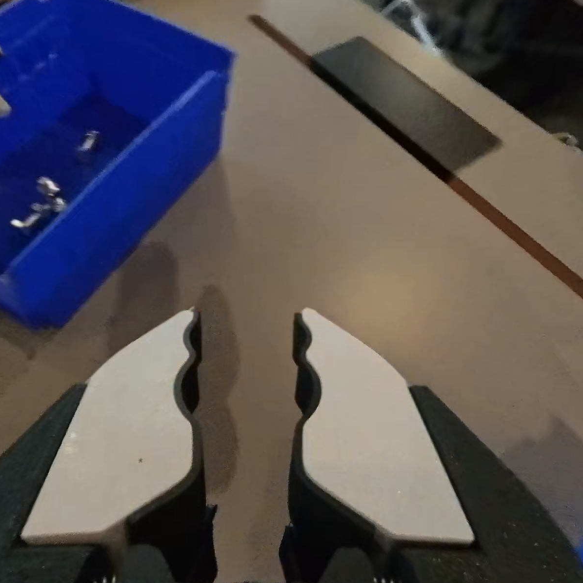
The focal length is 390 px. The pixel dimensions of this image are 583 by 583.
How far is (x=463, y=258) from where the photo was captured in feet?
1.423

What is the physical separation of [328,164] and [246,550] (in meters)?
0.402

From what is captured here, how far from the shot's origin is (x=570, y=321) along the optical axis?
409 millimetres

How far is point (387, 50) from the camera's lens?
618 mm

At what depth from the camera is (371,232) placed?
435 mm

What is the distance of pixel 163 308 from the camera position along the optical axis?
349mm

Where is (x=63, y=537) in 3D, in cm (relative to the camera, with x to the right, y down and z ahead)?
(-3.5, 3.8, 5.2)

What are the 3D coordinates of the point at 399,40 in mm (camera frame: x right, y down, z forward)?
(146, -345, 636)

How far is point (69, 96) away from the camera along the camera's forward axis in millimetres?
462

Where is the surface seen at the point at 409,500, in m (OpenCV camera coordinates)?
(0.020, 0.036, 0.064)

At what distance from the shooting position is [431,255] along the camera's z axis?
42.9cm

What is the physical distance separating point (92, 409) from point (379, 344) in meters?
0.312

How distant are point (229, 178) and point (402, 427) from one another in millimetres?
407

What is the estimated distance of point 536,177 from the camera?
516 millimetres

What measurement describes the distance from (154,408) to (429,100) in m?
0.590

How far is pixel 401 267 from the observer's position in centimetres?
41.5

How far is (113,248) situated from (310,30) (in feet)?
1.524
